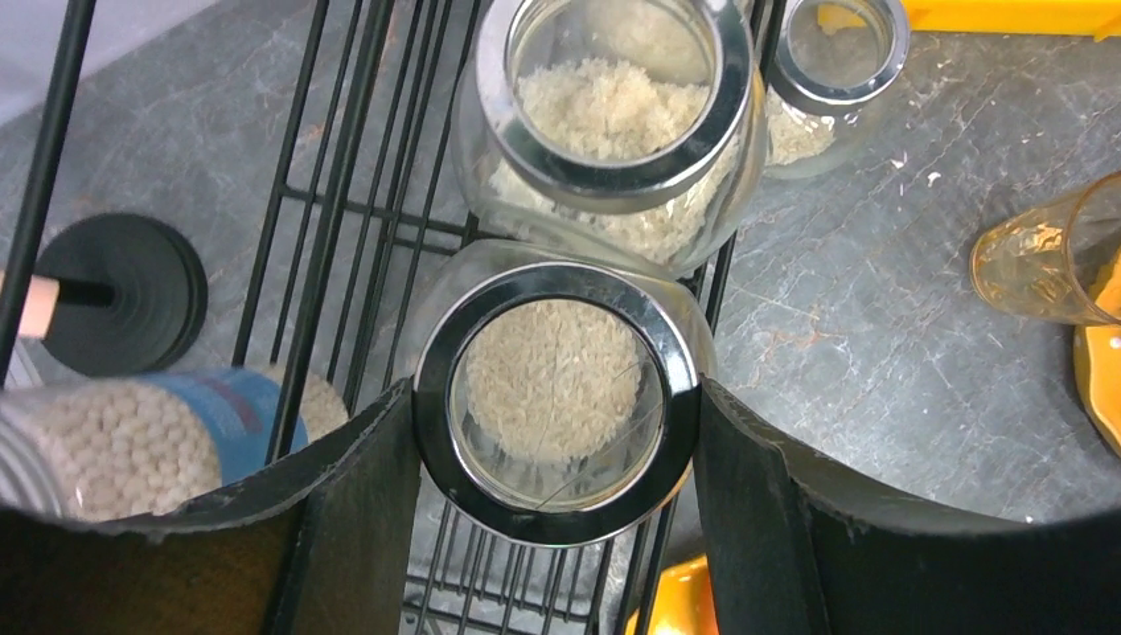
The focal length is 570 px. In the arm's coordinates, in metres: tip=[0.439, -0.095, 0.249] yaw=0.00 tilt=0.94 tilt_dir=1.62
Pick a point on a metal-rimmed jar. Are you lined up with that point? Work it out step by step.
Metal-rimmed jar: pixel (558, 496)
Where the gripper would land if lowered straight down: (560, 392)
Offset right in the picture ≈ 0.001 m
Offset up in the picture ≈ -0.023 m
Picture right, in the arm's axes = (cos(yaw), sin(yaw)) = (cos(0.00), sin(0.00)) = (1.000, 0.000)
Picture up, in the arm's axes = (-sin(yaw), cos(yaw)) = (0.000, 1.000)
Move = offset right * picture right + offset up * picture up = 0.001 * (1.000, 0.000) + (-0.023) * (0.000, 1.000) = (0.001, -0.023) m
Target = tip + move = (0.439, -0.095) + (0.001, -0.023) = (0.440, -0.118) m
Length of the move = sqrt(0.001^2 + (-0.023)^2) = 0.023 m
Lined up (within 0.02 m)? 0.023 >= 0.02, so no
